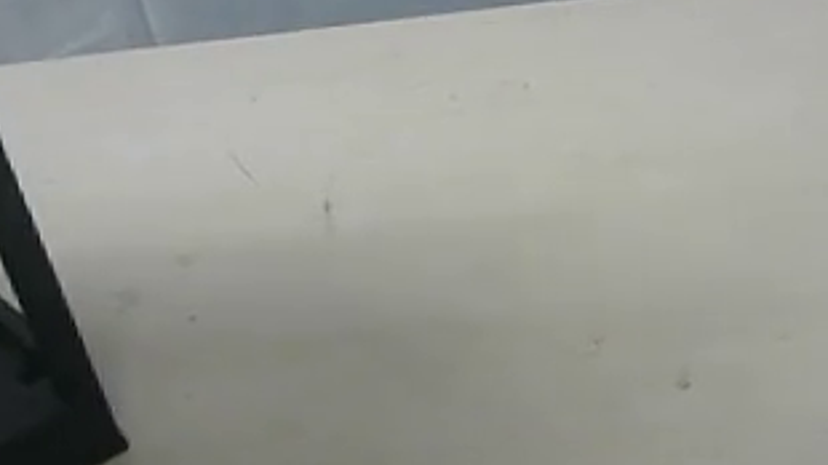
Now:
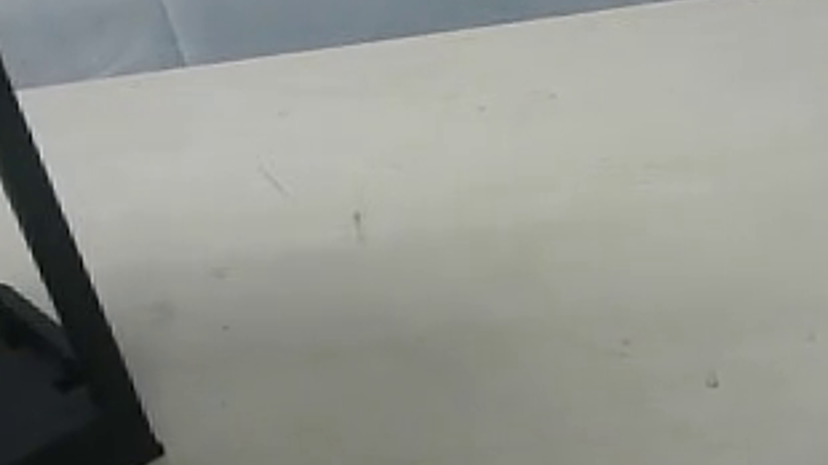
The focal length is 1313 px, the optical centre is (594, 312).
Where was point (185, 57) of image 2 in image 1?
[154, 34]
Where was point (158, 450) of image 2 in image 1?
[123, 444]
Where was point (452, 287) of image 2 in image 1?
[423, 279]
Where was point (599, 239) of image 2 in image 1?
[572, 232]
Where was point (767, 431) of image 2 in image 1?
[739, 433]
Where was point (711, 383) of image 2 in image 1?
[684, 383]
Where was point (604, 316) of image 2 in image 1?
[577, 312]
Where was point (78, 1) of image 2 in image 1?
out of view
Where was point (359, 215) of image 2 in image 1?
[329, 203]
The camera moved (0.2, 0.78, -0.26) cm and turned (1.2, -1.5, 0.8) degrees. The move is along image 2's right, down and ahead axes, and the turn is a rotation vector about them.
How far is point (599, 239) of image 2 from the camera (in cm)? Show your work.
Match in image 1: (572, 232)
Lens distortion: small
Without the rotation = (572, 232) rotated by (-1.2, 1.5, -0.8) degrees = (605, 260)
Disparity in y = 260 - 239 = 21 px
Pixels from centre = 260 - 312 = -52 px
Depth = (focal length * move down - pixels from centre * move ahead) / disparity = (1313 * 0.78 - (-52) * (-0.26)) / 21 = (1024.14 - 13.52) / 21 = 1010.62 / 21 = 48.1 cm
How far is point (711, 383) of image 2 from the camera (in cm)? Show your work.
Match in image 1: (684, 383)
Lens distortion: small
Without the rotation = (684, 383) rotated by (-1.2, 1.5, -0.8) degrees = (720, 409)
Disparity in y = 409 - 383 = 26 px
Pixels from centre = 409 - 312 = 97 px
Depth = (focal length * move down - pixels from centre * move ahead) / disparity = (1313 * 0.78 - 97 * (-0.26)) / 26 = (1024.14 - (-25.22)) / 26 = 1049.36 / 26 = 40.4 cm
